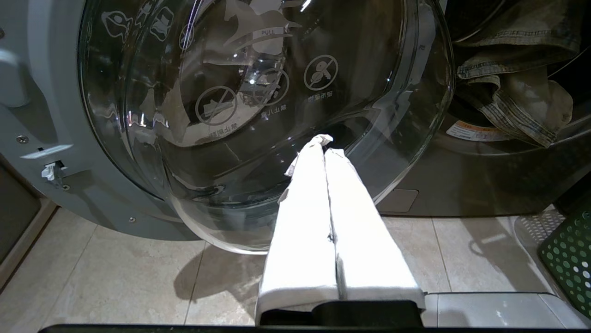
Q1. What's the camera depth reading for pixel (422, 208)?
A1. approx. 86.8 cm

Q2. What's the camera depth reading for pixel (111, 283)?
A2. approx. 78.0 cm

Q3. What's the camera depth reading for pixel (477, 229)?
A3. approx. 89.3 cm

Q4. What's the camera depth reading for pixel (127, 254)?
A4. approx. 82.9 cm

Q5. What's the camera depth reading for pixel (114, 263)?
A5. approx. 81.3 cm

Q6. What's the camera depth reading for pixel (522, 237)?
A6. approx. 87.4 cm

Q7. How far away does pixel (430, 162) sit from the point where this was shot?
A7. approx. 71.9 cm

